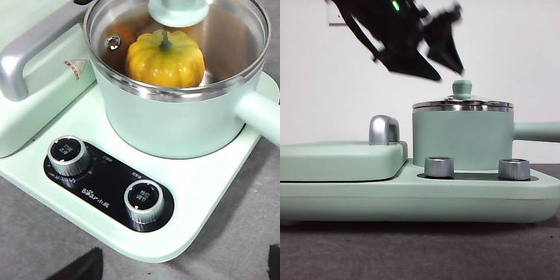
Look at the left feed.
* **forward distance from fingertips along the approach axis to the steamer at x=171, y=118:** 7 inches.
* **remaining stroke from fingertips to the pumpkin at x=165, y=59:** 9 inches.
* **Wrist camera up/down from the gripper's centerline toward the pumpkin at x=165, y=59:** Up.
